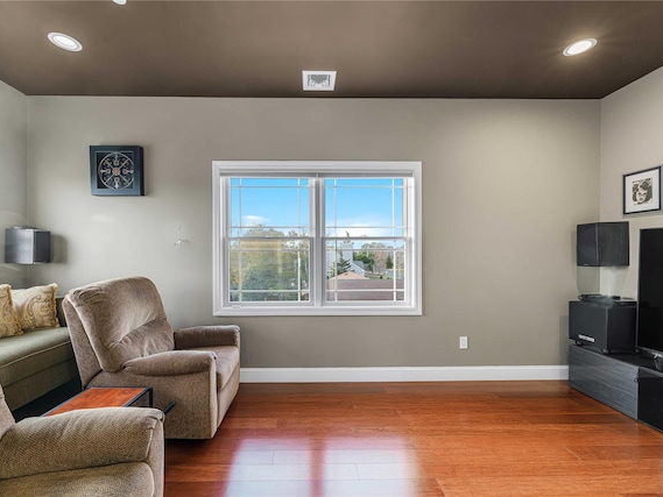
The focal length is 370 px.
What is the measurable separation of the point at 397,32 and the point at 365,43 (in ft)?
0.77

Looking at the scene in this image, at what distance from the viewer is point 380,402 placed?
3.05 m

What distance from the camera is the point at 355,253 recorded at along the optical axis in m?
3.62

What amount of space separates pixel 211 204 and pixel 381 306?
1905 millimetres

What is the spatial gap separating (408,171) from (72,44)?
9.38 ft

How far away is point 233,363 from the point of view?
280cm

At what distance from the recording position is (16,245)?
306cm

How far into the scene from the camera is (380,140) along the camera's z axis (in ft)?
11.5

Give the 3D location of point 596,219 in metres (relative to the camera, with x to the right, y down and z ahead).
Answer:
(2.54, -0.28, 3.65)

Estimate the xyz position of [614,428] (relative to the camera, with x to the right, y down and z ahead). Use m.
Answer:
(1.99, 1.27, 2.68)

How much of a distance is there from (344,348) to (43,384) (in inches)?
93.1

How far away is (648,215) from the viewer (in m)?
3.18

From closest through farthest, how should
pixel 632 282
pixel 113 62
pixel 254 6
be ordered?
pixel 254 6, pixel 113 62, pixel 632 282

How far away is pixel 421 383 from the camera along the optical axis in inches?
136

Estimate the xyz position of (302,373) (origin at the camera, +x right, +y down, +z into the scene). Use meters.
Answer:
(-0.28, 1.18, 3.44)

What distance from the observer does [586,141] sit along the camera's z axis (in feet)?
12.0

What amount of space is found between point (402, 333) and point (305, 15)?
272 cm

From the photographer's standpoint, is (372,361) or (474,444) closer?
(474,444)

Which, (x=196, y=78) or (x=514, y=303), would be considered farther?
(x=514, y=303)

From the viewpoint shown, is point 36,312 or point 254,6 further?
point 36,312

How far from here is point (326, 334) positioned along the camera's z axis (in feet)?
11.4

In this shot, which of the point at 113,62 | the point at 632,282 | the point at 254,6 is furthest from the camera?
the point at 632,282

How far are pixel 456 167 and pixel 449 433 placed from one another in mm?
2317
